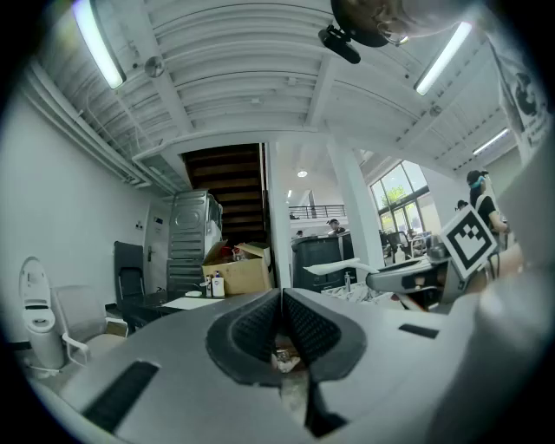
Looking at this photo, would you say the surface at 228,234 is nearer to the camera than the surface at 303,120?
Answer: No
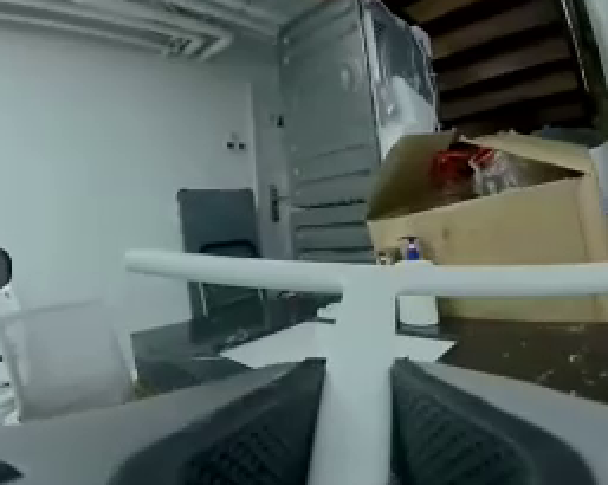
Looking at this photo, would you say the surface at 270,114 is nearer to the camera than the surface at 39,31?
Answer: No
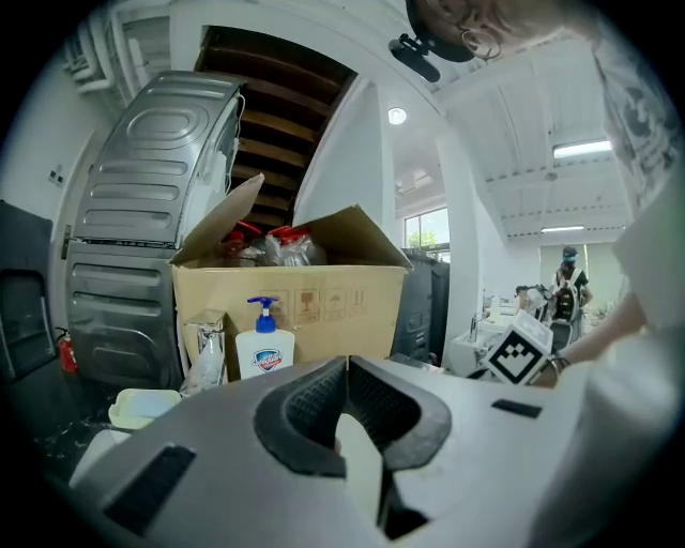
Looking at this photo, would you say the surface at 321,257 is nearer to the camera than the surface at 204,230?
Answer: No
